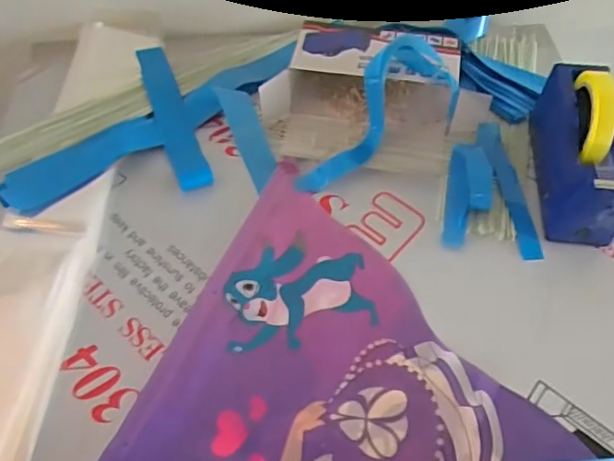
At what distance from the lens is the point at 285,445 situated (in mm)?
517

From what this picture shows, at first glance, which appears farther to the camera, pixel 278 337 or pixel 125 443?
pixel 278 337

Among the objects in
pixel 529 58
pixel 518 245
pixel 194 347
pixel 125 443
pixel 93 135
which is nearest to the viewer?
pixel 125 443

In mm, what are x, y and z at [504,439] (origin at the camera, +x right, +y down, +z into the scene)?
(182, 192, 522)

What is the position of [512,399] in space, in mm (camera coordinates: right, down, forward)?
(196, 161, 542)

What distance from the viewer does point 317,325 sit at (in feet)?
1.933

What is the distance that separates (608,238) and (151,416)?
50.5cm

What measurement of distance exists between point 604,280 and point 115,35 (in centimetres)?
72.0

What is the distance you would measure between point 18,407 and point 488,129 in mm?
592

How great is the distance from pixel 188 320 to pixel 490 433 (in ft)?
1.028

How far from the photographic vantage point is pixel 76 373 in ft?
1.819

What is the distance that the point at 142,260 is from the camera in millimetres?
636

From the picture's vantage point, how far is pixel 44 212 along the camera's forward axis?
650 mm

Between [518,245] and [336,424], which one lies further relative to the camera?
[518,245]

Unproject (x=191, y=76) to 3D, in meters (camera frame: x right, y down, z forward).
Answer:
(-0.160, -0.212, 0.785)

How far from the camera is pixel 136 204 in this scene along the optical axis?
677 mm

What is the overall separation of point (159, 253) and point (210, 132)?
19.0cm

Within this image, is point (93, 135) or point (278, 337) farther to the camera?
point (93, 135)

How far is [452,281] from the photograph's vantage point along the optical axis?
623 mm

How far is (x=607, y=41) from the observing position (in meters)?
1.034

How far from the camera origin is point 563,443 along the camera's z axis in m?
0.518

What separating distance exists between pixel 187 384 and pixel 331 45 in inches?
17.91

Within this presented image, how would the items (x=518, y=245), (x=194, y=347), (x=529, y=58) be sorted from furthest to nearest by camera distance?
(x=529, y=58), (x=518, y=245), (x=194, y=347)
